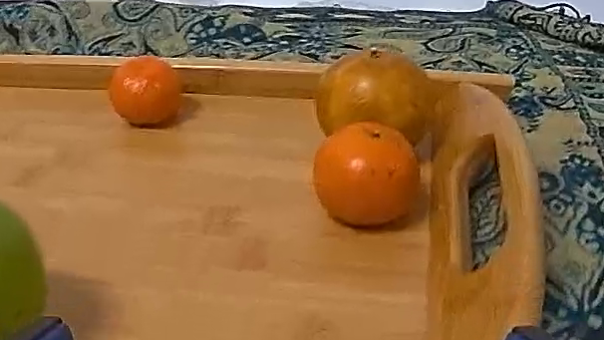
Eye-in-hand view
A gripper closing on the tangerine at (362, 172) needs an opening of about 4 cm.
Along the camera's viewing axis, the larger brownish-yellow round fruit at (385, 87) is 31 cm out.
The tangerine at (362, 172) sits 28 cm from the camera.
